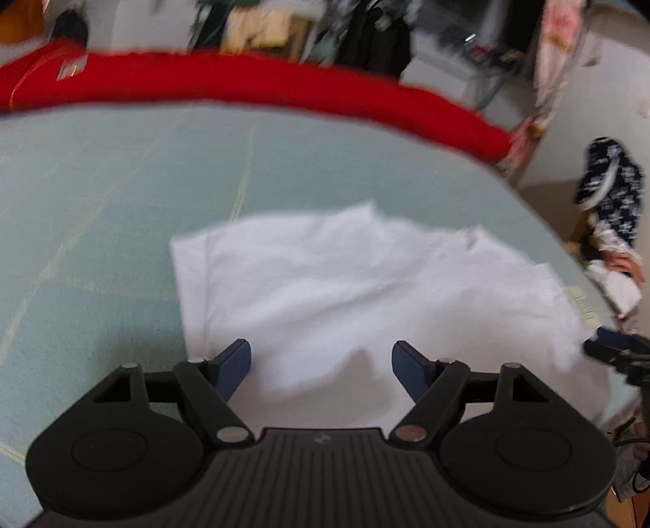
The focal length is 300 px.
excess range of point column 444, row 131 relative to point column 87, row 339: 0.625 meters
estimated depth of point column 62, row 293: 0.159 meters
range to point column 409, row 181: 0.479 meters
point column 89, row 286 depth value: 0.171 meters
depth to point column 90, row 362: 0.136 meters
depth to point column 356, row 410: 0.168 meters
